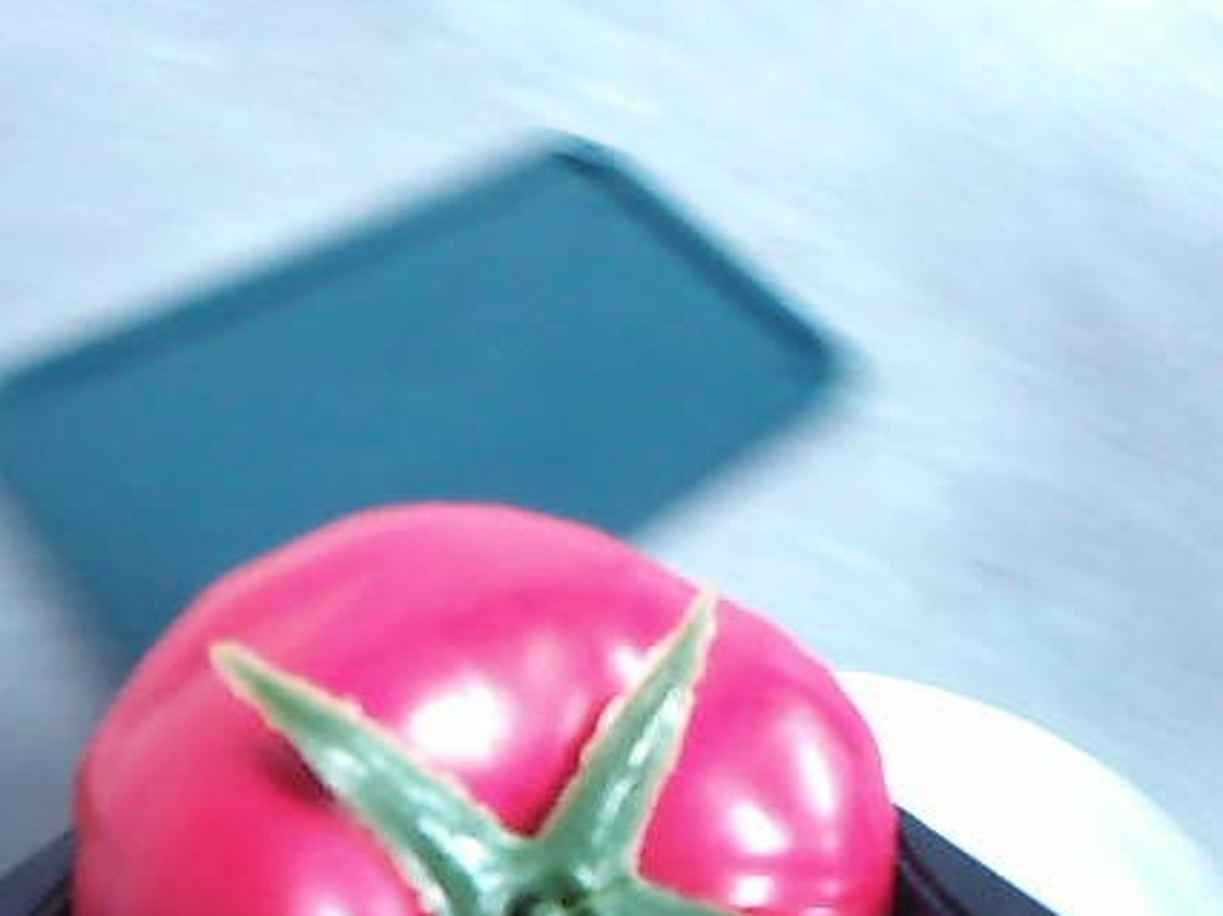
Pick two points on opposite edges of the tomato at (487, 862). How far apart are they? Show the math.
Physical size ≈ 6.2 cm
Endpoints: (78, 862), (891, 862)
Size in pixels = 891 - 78 = 813 px
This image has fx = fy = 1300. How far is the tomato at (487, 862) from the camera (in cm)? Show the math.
Distance from the camera = focal length × physical size / size in pixels = 1300 × 6.2 / 813 = 9.9 cm
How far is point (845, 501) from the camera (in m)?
0.43
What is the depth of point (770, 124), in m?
0.55
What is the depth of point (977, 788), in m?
0.36
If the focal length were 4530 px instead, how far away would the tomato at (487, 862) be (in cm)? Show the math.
Distance from the camera = focal length × physical size / size in pixels = 4530 × 6.2 / 813 = 34.5 cm
